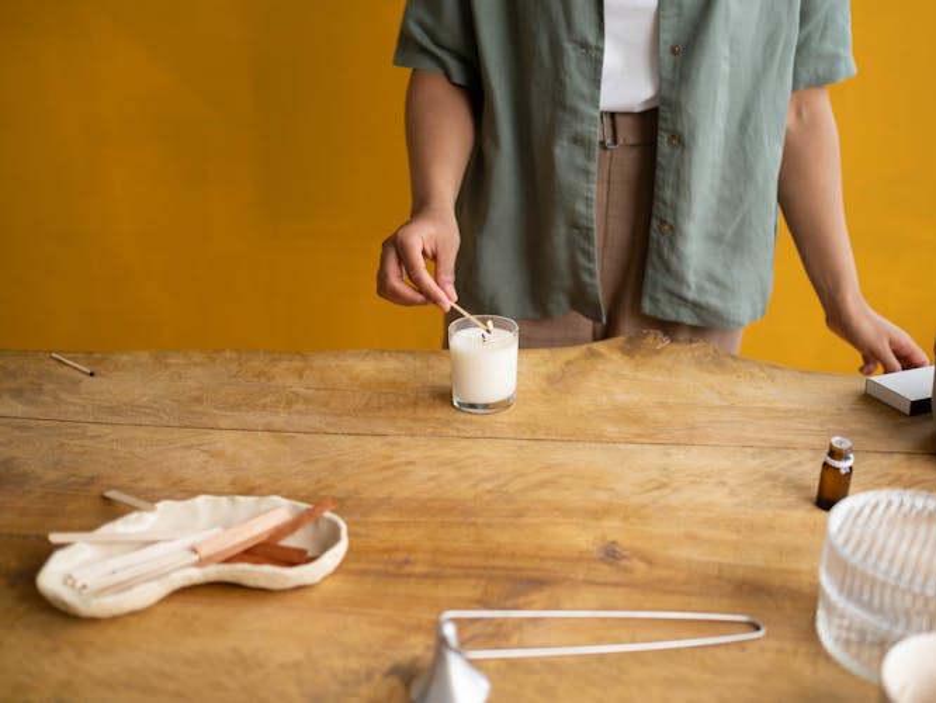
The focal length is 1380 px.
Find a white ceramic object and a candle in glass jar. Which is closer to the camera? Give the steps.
White ceramic object: at (191, 520), depth ≈ 103.3 cm
Candle in glass jar: at (484, 364), depth ≈ 120.0 cm
Compare the depths: 103.3 < 120.0
Answer: white ceramic object
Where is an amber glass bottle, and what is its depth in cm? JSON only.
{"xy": [835, 473], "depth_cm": 106.4}
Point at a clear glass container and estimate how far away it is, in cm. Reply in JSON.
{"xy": [918, 575], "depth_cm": 92.6}
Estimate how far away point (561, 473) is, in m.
1.115
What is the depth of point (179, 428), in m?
1.180
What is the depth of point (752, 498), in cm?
108.8
